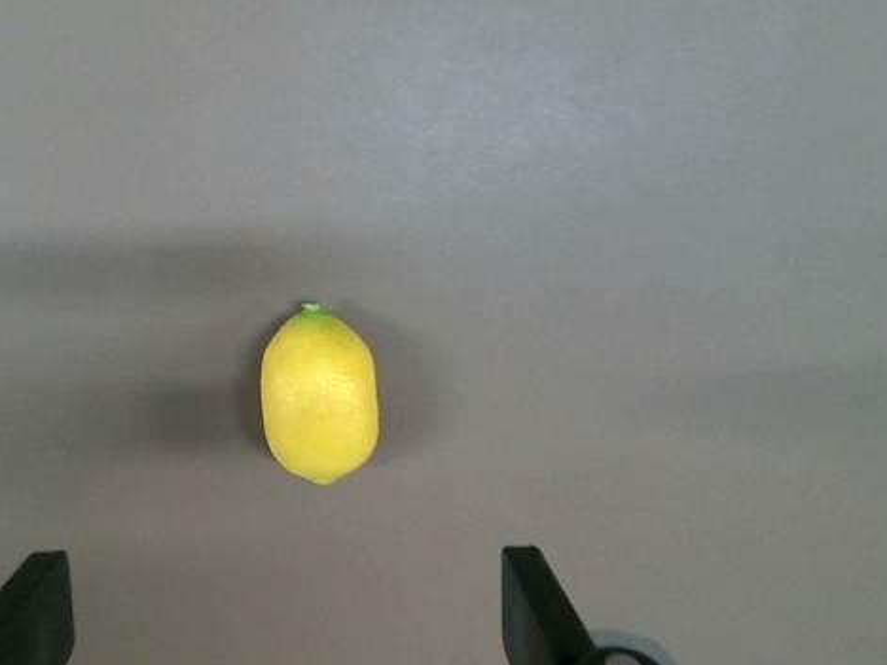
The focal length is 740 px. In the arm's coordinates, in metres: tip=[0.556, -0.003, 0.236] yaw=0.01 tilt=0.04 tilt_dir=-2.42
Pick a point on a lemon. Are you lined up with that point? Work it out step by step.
Lemon: at (317, 372)
Where the gripper would land: (322, 361)
Error right in the picture ≈ -0.002 m
Error up in the picture ≈ -0.005 m
Picture right, in the arm's axes = (cos(yaw), sin(yaw)) = (cos(0.01), sin(0.01)) = (1.000, 0.010)
Picture up, in the arm's axes = (-sin(yaw), cos(yaw)) = (-0.010, 1.000)
Move = error right × picture right + error up × picture up = -0.002 × (1.000, 0.010) + (-0.005) × (-0.010, 1.000) = (-0.002, -0.005) m
Goal = tip + move = (0.556, -0.003) + (-0.002, -0.005) = (0.554, -0.008) m
Distance to move = √((-0.002)² + (-0.005)²) = 0.005 m
Lined up (within 0.02 m)? 0.005 < 0.02, so yes
